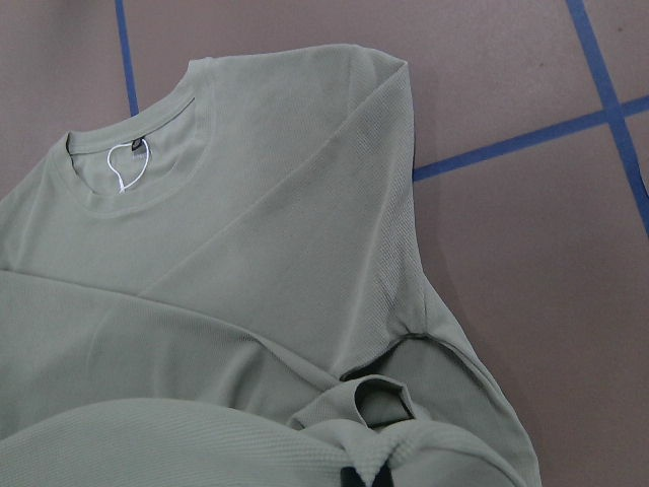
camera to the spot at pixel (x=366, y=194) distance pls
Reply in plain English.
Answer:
From where the picture was taken, the spot at pixel (x=366, y=194) is about 0.375 metres away.
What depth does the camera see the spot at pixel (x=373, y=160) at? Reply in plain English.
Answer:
The spot at pixel (x=373, y=160) has a depth from the camera of 0.374 metres.
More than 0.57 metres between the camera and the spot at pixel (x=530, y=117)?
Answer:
No
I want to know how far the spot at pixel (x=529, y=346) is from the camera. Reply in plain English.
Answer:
In camera coordinates, the spot at pixel (x=529, y=346) has a depth of 0.327 metres.
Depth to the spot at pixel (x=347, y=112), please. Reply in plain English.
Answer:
The z-distance from the camera to the spot at pixel (x=347, y=112) is 0.393 metres.
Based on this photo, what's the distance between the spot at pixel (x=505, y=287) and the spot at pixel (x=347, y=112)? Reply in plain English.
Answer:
Straight-line distance, the spot at pixel (x=505, y=287) to the spot at pixel (x=347, y=112): 0.188 metres.
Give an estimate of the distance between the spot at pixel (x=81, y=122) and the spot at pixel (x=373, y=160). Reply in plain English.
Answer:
The vector from the spot at pixel (x=81, y=122) to the spot at pixel (x=373, y=160) has a length of 0.328 metres.
